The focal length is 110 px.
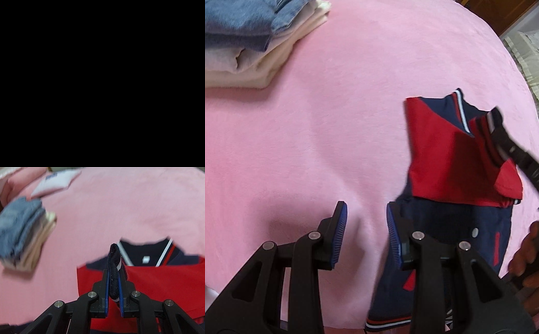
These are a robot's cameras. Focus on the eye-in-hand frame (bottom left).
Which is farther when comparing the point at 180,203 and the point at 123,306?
the point at 180,203

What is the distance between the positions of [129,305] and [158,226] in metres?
0.314

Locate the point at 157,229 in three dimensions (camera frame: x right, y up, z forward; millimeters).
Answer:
(173, 63, 311)

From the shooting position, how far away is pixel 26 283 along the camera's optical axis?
340mm

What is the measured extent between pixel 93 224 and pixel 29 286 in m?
0.340

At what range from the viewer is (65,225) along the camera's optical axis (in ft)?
1.429

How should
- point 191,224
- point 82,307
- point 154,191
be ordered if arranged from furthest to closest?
point 154,191 > point 191,224 > point 82,307

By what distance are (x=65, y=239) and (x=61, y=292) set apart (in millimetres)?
194

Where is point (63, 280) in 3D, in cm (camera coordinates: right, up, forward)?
(-11.8, -9.0, 30.8)

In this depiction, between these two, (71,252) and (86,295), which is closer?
(86,295)

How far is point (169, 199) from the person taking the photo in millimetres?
369

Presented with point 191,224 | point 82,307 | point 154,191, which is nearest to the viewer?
point 82,307

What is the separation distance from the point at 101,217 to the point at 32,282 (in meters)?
0.359

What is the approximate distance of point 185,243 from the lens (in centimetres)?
26.0

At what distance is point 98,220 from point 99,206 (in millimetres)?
89

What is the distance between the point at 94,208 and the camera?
44.5 centimetres

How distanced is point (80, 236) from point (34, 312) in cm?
31.8

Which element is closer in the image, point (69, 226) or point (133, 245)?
point (133, 245)

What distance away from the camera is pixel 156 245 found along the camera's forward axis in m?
0.283

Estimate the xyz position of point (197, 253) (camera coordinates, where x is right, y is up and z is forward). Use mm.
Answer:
(275, -13, 233)

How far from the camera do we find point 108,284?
0.328 ft

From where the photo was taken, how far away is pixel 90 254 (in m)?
0.329

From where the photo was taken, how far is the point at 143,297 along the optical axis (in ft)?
0.249
